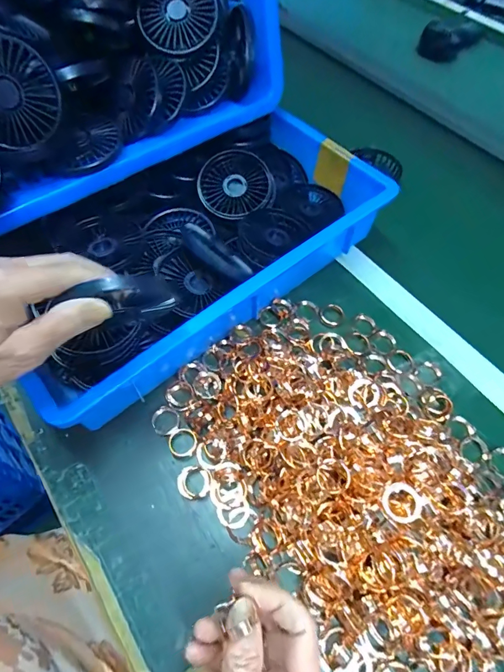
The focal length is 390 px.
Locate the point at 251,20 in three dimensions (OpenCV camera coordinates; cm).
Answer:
(0.0, -34.3, 42.3)

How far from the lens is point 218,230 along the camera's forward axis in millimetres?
463

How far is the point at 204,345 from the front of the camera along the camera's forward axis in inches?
16.25

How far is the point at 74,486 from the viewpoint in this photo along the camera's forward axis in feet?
1.164

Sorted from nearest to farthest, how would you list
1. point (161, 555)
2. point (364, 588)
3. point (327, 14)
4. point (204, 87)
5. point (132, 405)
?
point (364, 588)
point (161, 555)
point (132, 405)
point (204, 87)
point (327, 14)

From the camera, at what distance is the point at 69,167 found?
1.278 ft

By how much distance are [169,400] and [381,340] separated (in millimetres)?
239

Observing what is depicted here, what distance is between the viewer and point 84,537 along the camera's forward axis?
33.1 centimetres

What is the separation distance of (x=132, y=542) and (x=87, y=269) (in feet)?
0.766

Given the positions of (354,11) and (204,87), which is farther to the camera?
(354,11)

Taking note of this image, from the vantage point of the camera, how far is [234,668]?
21.8 cm

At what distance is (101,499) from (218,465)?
108 mm

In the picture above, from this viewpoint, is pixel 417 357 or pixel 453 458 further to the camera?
pixel 417 357

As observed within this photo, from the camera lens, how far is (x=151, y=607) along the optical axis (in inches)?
12.19

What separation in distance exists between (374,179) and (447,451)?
0.303 m

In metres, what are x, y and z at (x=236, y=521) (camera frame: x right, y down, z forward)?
(-0.013, 0.162, 0.340)

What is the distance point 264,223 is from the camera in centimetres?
45.0

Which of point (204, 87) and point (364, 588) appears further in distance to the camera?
point (204, 87)

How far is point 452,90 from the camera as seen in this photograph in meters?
0.837

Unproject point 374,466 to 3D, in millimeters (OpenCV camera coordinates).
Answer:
(101, 107, 321)

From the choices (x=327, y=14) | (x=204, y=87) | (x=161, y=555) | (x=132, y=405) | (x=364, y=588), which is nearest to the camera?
(x=364, y=588)

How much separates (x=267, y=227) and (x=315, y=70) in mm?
499

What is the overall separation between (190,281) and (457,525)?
0.331 m
